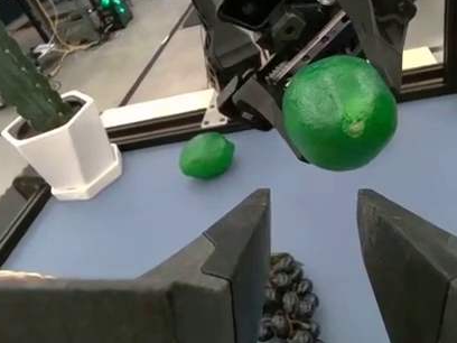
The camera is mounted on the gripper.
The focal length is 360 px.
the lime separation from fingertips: 8 cm
